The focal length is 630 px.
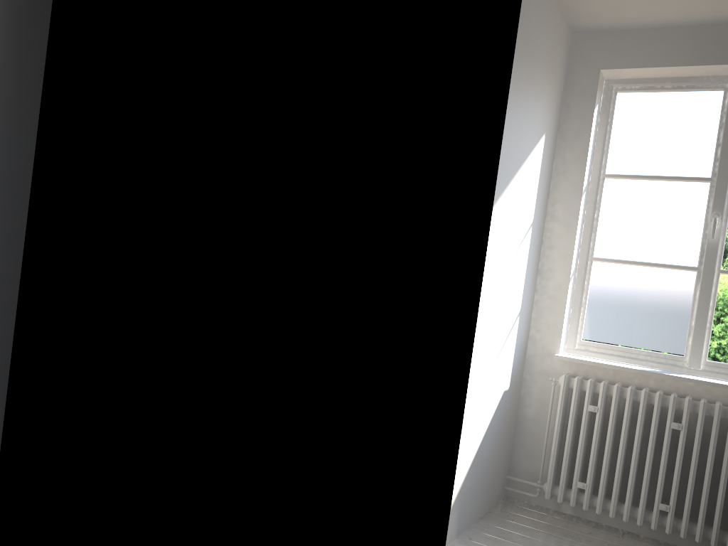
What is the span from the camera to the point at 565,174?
3427 mm

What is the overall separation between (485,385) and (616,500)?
0.93 meters

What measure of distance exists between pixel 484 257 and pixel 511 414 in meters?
1.59

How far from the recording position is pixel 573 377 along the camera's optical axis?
11.1 ft

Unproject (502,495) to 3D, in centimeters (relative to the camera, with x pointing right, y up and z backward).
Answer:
(76, -108, -345)

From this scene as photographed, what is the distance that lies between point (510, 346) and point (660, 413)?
32.1 inches

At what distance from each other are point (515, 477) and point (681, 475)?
834 mm

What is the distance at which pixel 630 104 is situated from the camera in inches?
136

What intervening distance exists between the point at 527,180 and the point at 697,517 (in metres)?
1.83

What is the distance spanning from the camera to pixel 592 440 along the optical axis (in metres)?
3.31

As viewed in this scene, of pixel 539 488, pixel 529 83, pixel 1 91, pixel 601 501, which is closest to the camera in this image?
pixel 1 91

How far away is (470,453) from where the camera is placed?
112 inches

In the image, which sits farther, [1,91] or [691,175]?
[691,175]

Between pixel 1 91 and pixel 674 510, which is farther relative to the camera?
pixel 674 510

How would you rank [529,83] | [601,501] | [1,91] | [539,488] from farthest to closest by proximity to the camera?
[539,488] > [601,501] > [529,83] > [1,91]

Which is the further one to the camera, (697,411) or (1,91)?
(697,411)

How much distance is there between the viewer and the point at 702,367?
3228 mm

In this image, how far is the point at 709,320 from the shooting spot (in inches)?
127

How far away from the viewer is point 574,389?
3.22 metres

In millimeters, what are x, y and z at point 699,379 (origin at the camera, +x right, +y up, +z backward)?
(1601, -393, -3010)

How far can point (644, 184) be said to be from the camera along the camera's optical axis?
134 inches

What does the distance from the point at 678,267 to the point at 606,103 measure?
99cm

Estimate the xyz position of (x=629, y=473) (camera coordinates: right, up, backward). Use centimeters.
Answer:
(136, -90, -322)
